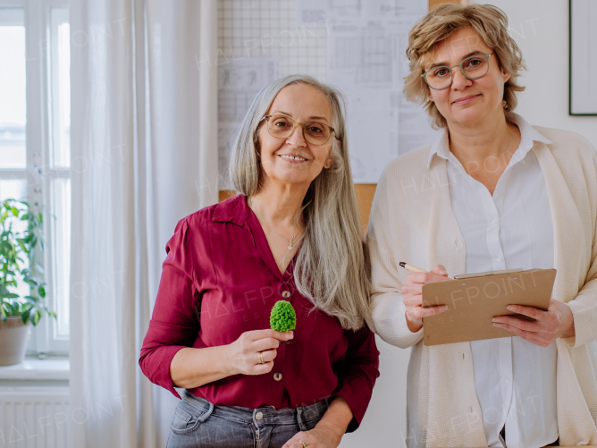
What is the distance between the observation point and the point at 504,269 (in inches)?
70.5

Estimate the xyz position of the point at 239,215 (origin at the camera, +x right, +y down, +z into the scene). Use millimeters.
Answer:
(-138, -20, 1818)

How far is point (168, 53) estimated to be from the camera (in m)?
3.13

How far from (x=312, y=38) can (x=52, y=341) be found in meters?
1.85

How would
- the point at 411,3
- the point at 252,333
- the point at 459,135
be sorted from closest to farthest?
the point at 252,333, the point at 459,135, the point at 411,3

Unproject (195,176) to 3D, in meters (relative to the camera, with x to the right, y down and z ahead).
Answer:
(-0.42, -0.19, 3.16)

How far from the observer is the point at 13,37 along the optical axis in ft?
12.1

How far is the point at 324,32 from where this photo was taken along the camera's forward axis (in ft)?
10.5

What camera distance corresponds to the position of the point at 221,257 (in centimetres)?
177

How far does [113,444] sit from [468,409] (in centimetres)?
188

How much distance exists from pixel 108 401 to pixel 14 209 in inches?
36.9

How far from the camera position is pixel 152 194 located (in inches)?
125

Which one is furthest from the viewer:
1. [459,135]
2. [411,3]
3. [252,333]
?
[411,3]

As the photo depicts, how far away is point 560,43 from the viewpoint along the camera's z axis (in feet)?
10.1

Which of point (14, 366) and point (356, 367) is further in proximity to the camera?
point (14, 366)

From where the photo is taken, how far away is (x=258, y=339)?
5.04 ft

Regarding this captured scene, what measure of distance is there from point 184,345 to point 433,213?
2.23 ft

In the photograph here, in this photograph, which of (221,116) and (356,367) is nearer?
(356,367)

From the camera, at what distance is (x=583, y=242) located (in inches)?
70.4

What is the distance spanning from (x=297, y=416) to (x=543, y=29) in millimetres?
2160

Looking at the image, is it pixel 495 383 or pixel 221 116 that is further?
pixel 221 116

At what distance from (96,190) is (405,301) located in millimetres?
1836

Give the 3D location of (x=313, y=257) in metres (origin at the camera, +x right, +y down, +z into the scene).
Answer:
(0.04, 0.08, 1.76)
